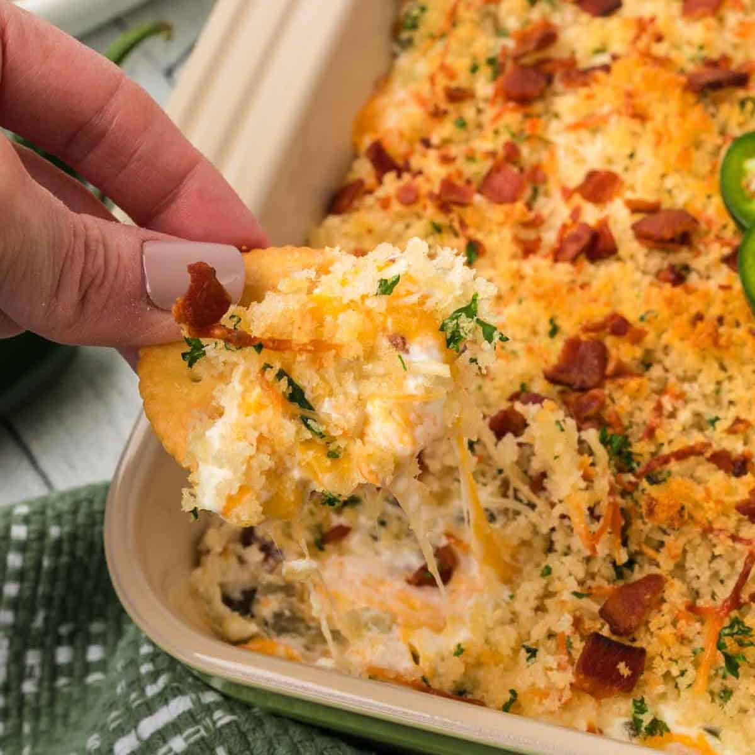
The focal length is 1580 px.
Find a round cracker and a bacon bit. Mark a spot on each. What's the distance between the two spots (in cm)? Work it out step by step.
Round cracker: at (174, 374), depth ≈ 21.6 cm
Bacon bit: at (674, 457), depth ≈ 24.0 cm
Difference across the image ≈ 7.4 cm
Depth difference = 24.0 - 21.6 = 2.4 cm
Total distance = sqrt(difference across the image^2 + depth difference^2) = sqrt(7.4^2 + 2.4^2) = 7.8 cm
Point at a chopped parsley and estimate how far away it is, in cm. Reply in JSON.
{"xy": [465, 326], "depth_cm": 20.3}
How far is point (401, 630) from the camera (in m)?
0.240
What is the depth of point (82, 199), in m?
0.246
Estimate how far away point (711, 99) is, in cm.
27.7
